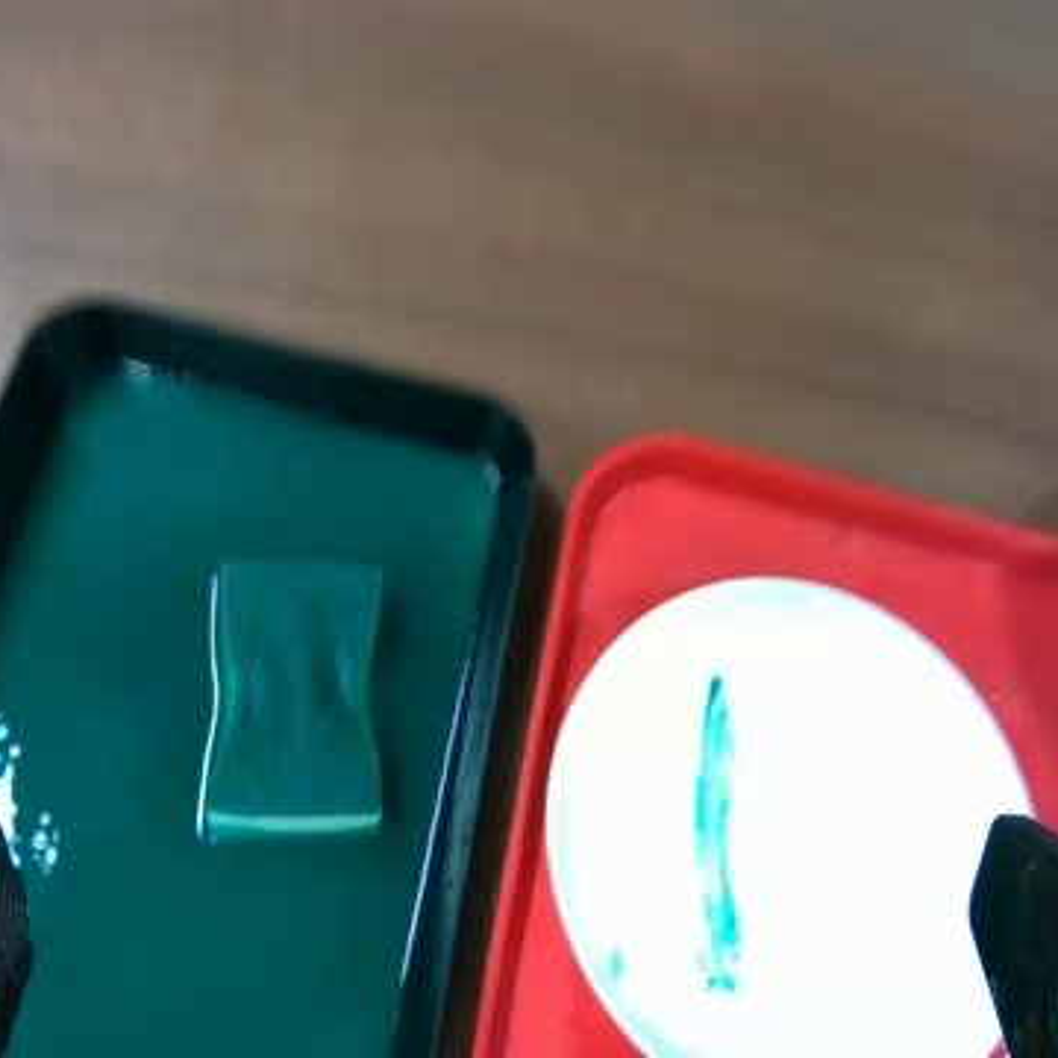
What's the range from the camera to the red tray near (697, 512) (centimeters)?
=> 40.1 centimeters
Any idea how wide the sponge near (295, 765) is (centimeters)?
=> 5.0 centimeters
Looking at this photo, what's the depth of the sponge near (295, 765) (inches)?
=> 12.0 inches
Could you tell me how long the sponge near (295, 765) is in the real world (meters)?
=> 0.090 meters
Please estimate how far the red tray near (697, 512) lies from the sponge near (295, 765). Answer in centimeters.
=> 19.5 centimeters
